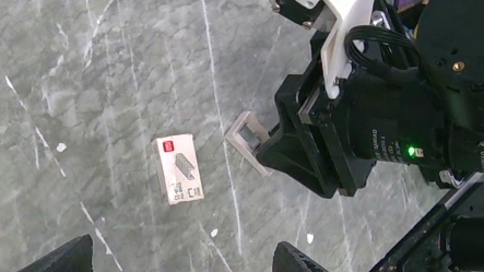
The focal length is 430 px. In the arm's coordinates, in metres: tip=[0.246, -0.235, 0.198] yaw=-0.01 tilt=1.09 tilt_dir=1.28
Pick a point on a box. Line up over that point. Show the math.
Box: at (176, 161)
Spot straight below the gripper: (71, 251)
Offset right in the image ≈ 0.073 m
Offset up in the image ≈ 0.071 m
Image right, in the arm's axes = (cos(yaw), sin(yaw)) = (cos(-0.01), sin(-0.01)) = (1.000, -0.010)
Image up, in the arm's axes = (-sin(yaw), cos(yaw)) = (0.010, 1.000)
Move = offset right · image right + offset up · image up = 0.073 · (1.000, -0.010) + 0.071 · (0.010, 1.000) = (0.074, 0.070) m
Goal = tip + move = (0.246, -0.235) + (0.074, 0.070) = (0.320, -0.165) m
Length of the move = √(0.074² + 0.070²) = 0.102 m
Lined up before the move (within 0.02 m)? 0.102 ≥ 0.02, so no
